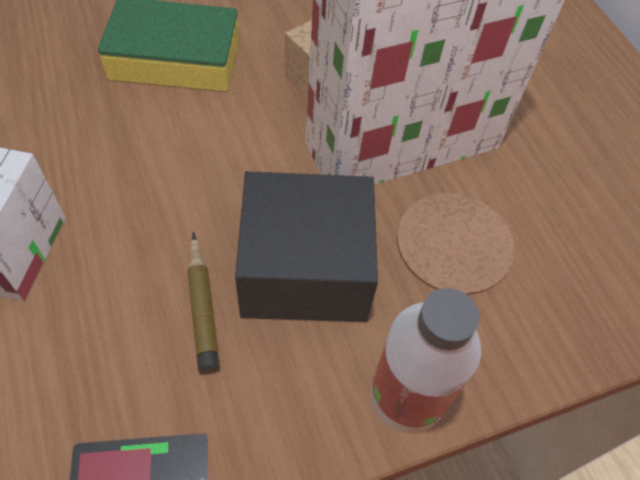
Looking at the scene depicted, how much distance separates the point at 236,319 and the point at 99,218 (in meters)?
0.14

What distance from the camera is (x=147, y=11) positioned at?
1.903 feet

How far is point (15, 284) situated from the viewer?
446mm

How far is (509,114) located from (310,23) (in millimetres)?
189

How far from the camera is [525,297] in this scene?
48.7cm

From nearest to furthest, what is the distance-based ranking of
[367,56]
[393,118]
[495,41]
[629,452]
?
[367,56]
[495,41]
[393,118]
[629,452]

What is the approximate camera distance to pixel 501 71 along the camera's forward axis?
0.47 meters

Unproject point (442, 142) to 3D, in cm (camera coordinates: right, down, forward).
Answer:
(10.0, -7.9, 52.0)

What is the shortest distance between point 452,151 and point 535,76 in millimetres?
147

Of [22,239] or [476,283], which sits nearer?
[22,239]

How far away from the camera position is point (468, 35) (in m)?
0.42

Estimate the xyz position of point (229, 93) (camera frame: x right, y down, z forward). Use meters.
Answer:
(-0.082, -0.133, 0.581)

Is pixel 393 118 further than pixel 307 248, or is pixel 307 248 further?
pixel 393 118

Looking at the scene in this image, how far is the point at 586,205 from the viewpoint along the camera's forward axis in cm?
53.6

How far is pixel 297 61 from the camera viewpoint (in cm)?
56.2

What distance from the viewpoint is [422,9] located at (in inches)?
15.29

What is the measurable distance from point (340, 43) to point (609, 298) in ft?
0.93
